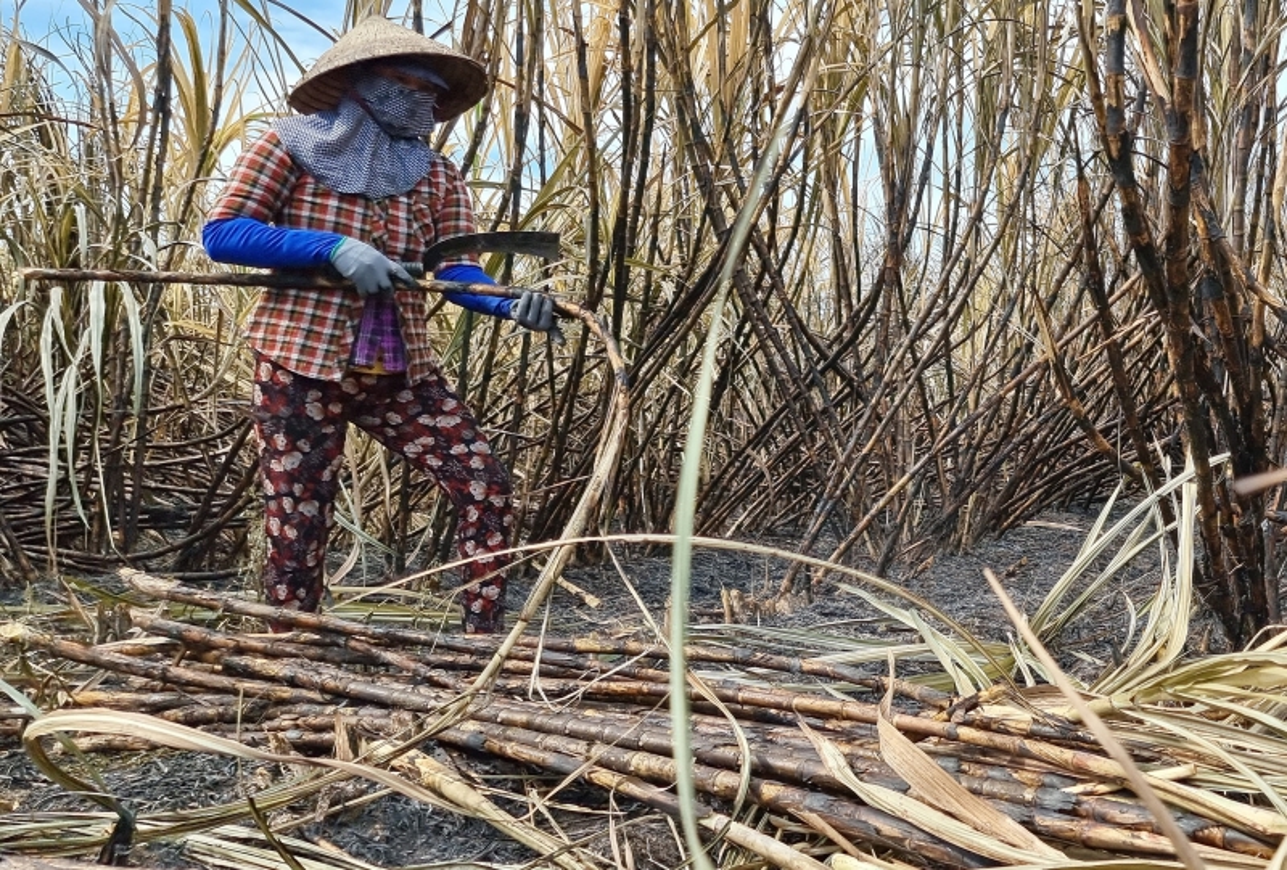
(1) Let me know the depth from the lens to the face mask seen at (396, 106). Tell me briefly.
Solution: That's 14.5 ft.
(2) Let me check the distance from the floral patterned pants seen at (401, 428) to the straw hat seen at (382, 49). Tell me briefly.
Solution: Roughly 3.1 ft in a straight line.
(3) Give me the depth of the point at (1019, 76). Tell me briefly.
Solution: Maybe 14.9 ft.
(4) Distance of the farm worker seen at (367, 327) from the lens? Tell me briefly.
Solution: Roughly 14.5 ft.
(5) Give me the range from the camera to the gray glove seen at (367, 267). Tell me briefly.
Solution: I'd estimate 13.4 ft.
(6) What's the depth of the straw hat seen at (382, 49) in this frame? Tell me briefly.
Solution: Maybe 14.1 ft.
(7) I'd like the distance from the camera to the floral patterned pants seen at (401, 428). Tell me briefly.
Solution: That's 15.1 ft.
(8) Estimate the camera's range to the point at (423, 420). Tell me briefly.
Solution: 15.0 ft.
